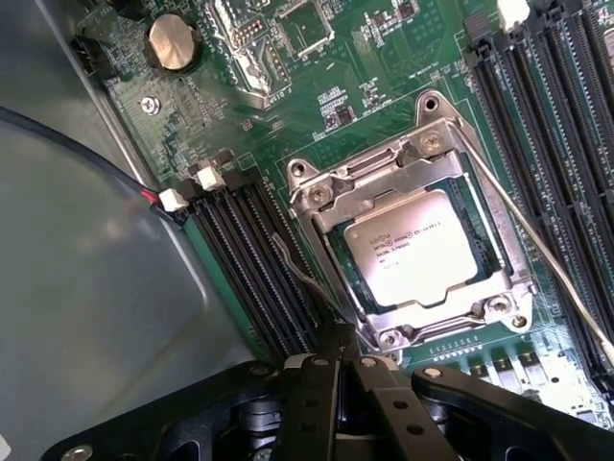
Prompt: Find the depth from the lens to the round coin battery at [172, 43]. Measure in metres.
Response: 0.148 m

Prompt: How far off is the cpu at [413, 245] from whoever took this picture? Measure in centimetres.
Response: 14.7 cm

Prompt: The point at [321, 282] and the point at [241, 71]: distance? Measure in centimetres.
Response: 9.5 cm

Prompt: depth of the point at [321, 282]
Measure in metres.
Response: 0.170 m

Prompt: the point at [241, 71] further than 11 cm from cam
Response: yes

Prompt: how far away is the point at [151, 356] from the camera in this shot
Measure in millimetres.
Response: 138 mm

